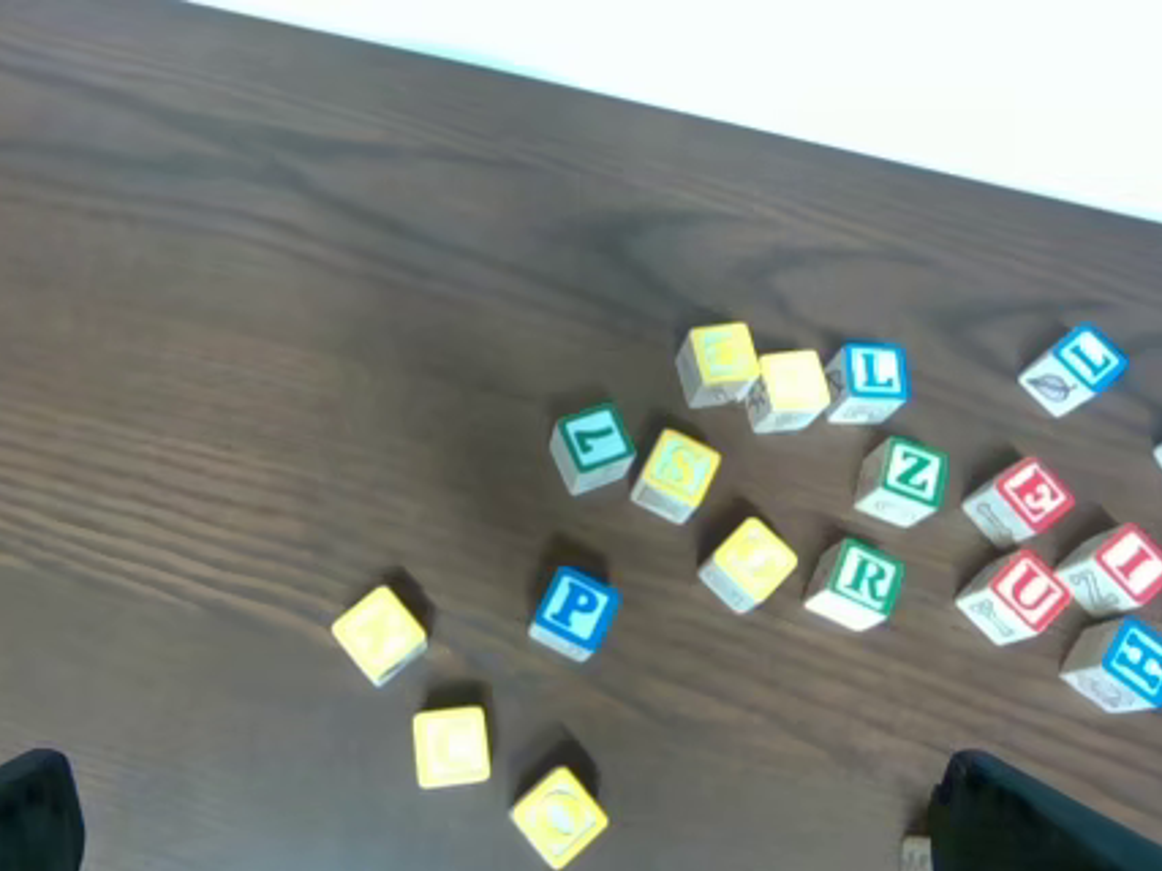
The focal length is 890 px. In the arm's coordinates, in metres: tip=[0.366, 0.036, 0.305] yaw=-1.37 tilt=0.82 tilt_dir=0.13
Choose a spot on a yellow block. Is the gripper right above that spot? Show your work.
Yellow block: at (453, 760)
Going straight down, the gripper lands at: (441, 820)
Offset right in the picture ≈ 0.004 m
Offset up in the picture ≈ 0.024 m
Picture right, in the arm's axes = (cos(yaw), sin(yaw)) = (cos(-1.37), sin(-1.37)) = (0.199, -0.980)
Picture up, in the arm's axes = (-sin(yaw), cos(yaw)) = (0.980, 0.199)
Move = offset right * picture right + offset up * picture up = 0.004 * (0.199, -0.980) + 0.024 * (0.980, 0.199) = (0.024, 0.001) m
New position = tip + move = (0.366, 0.036) + (0.024, 0.001) = (0.390, 0.037) m
Length of the move = sqrt(0.024^2 + 0.001^2) = 0.024 m
Lined up (within 0.02 m)? 0.024 >= 0.02, so no
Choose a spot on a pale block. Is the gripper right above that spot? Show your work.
Pale block: at (719, 357)
Going straight down, the gripper lands at: (441, 820)
Offset right in the picture ≈ 0.131 m
Offset up in the picture ≈ 0.215 m
Picture right, in the arm's axes = (cos(yaw), sin(yaw)) = (cos(-1.37), sin(-1.37)) = (0.199, -0.980)
Picture up, in the arm's axes = (-sin(yaw), cos(yaw)) = (0.980, 0.199)
Move = offset right * picture right + offset up * picture up = 0.131 * (0.199, -0.980) + 0.215 * (0.980, 0.199) = (0.237, -0.086) m
New position = tip + move = (0.366, 0.036) + (0.237, -0.086) = (0.603, -0.050) m
Length of the move = sqrt(0.237^2 + (-0.086)^2) = 0.252 m
Lined up (within 0.02 m)? 0.252 >= 0.02, so no
